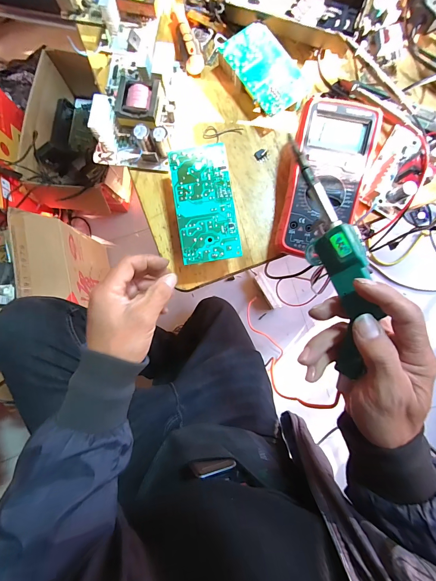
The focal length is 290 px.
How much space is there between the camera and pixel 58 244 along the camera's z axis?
653 mm

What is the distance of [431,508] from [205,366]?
385mm

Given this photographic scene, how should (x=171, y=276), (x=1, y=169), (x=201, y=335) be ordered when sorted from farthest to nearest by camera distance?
(x=1, y=169)
(x=201, y=335)
(x=171, y=276)

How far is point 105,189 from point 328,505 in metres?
0.817

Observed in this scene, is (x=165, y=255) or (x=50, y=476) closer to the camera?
(x=50, y=476)

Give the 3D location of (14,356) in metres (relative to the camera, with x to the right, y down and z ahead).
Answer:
(-0.320, 0.104, 0.457)

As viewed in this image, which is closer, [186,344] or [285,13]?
[285,13]

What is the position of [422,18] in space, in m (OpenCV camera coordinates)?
(0.271, -0.361, 0.384)

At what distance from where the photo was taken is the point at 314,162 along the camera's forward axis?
342 millimetres

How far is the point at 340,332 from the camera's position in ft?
0.862

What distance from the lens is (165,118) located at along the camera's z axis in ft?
1.331

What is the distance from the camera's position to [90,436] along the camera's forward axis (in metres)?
0.263

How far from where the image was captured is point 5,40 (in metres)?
1.063

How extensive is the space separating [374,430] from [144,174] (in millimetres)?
397

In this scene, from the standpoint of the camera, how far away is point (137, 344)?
283 mm

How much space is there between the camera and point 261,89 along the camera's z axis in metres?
0.382

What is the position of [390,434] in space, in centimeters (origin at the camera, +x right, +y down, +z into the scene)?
(13.7, 11.5, 23.0)

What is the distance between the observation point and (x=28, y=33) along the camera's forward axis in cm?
108.6

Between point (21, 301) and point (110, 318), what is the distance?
10.86 inches

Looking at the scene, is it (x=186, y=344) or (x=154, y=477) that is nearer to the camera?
(x=154, y=477)

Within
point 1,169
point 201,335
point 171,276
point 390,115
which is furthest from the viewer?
point 1,169

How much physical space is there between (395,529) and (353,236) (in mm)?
269

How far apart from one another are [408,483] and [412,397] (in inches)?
3.77
